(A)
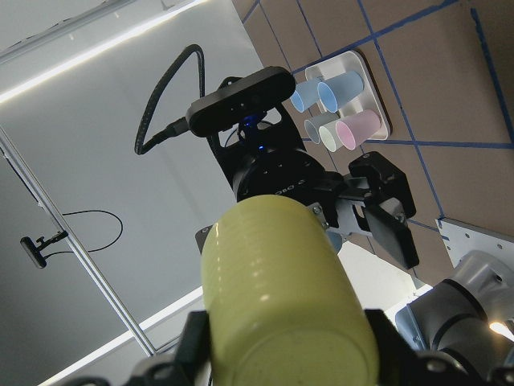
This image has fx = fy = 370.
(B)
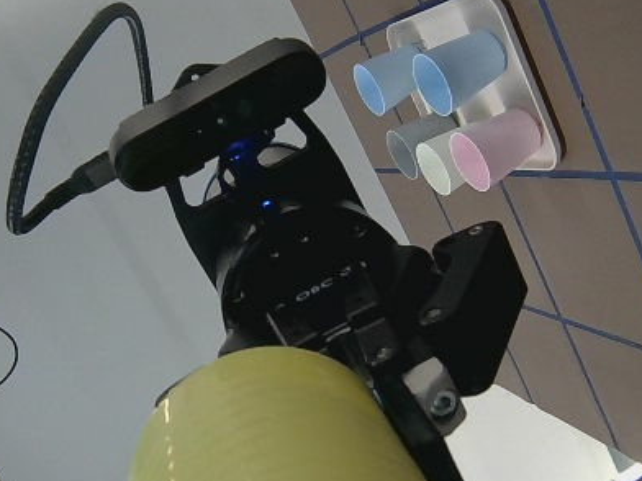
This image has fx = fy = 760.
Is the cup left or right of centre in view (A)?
Right.
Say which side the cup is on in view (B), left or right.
Right.
